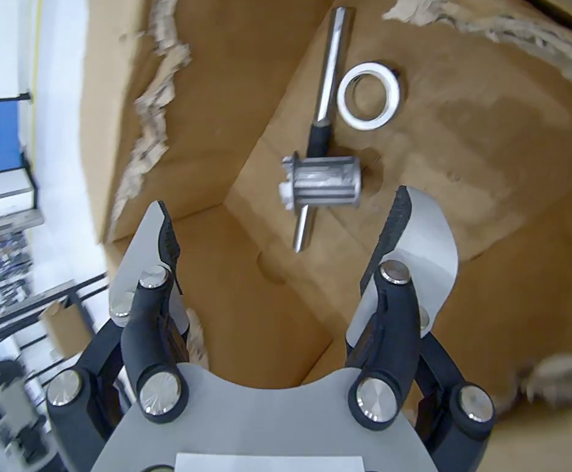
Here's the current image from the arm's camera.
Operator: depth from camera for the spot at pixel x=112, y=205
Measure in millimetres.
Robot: about 245 millimetres
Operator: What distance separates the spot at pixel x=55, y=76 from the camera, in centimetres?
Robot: about 216.7 centimetres
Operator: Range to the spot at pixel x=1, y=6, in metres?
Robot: about 1.871 metres
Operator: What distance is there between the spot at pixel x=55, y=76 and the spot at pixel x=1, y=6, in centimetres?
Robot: about 69.6 centimetres
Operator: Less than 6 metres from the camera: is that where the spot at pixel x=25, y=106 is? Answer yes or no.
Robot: yes
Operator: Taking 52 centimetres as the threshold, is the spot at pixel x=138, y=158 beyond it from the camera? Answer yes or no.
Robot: no
